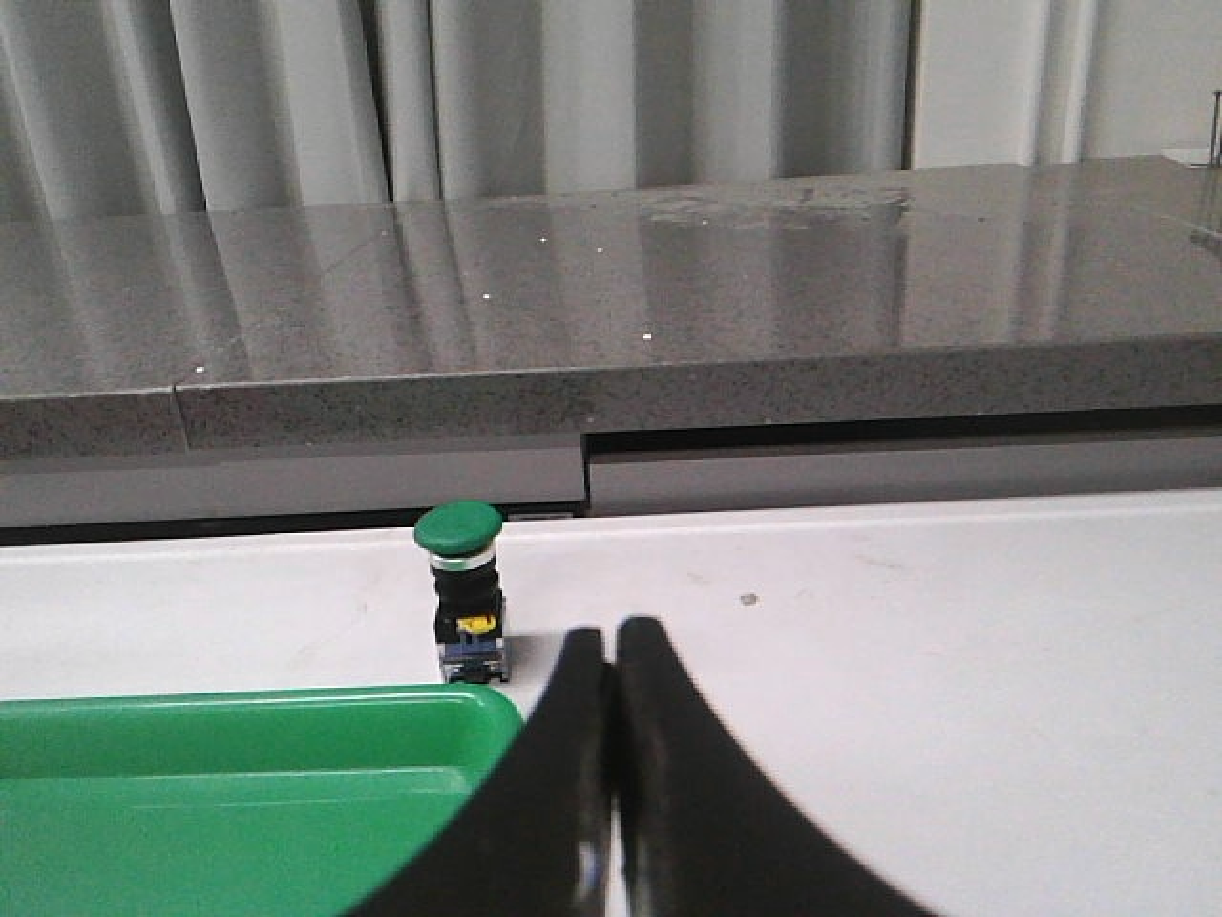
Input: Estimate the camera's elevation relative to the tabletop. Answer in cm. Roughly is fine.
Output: About 27 centimeters
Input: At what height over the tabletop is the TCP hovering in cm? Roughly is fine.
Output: About 20 centimeters
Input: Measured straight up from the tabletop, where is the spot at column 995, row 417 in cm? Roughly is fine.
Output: About 5 centimeters
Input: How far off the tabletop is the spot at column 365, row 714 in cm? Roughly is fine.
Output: About 2 centimeters
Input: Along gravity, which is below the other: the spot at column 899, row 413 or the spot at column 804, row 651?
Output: The spot at column 804, row 651
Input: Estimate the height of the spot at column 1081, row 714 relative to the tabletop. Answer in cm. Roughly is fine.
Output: About 0 centimeters
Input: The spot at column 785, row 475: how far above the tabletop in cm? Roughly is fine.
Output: About 2 centimeters
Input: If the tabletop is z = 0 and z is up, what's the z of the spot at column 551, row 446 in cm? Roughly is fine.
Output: About 5 centimeters
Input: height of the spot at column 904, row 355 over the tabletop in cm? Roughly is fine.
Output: About 10 centimeters
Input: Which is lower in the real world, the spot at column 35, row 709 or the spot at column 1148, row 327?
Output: The spot at column 35, row 709
